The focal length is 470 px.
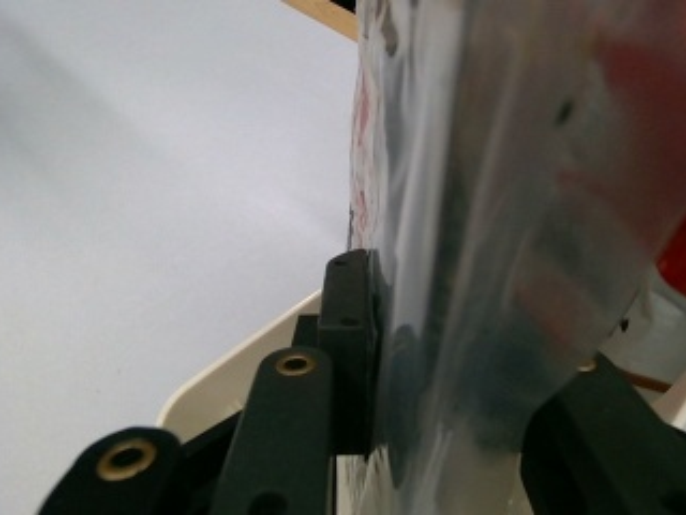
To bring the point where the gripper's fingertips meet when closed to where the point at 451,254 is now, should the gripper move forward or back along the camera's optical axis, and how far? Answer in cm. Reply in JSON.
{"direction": "back", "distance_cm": 5.5}

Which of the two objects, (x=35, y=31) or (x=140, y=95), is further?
(x=35, y=31)

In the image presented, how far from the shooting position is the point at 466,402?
0.064 metres

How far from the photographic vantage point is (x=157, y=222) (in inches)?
12.71

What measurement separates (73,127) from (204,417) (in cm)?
29.3

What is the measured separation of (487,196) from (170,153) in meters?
0.356

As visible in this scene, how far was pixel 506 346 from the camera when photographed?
0.060 m

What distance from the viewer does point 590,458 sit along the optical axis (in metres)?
0.053

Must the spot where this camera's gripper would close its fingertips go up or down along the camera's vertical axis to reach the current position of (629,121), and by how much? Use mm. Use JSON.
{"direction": "up", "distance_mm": 21}

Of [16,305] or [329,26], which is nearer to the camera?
[16,305]

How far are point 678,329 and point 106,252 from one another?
12.05 inches

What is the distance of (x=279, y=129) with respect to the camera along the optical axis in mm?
392

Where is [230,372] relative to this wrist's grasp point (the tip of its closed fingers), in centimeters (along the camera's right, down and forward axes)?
(-6.4, 4.4, 9.5)

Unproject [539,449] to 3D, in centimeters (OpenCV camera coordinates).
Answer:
(2.8, 2.8, 6.5)

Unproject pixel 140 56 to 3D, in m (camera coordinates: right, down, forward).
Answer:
(-0.192, -0.192, 0.452)

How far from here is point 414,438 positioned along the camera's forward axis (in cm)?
6.9

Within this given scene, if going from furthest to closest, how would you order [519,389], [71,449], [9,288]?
[9,288] > [71,449] > [519,389]

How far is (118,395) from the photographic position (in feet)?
0.812

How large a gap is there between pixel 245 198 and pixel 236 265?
6.1cm

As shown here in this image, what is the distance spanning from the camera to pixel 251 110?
0.407 m

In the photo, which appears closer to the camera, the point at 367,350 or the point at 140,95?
the point at 367,350

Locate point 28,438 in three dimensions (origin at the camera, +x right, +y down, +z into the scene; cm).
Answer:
(-15.2, 8.8, 23.3)

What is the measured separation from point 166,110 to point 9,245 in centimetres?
16.3

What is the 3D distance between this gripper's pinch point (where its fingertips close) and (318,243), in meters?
0.208

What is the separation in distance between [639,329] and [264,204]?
252mm

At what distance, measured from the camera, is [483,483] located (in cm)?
7.2

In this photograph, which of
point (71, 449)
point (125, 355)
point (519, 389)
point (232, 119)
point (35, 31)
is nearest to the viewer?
point (519, 389)
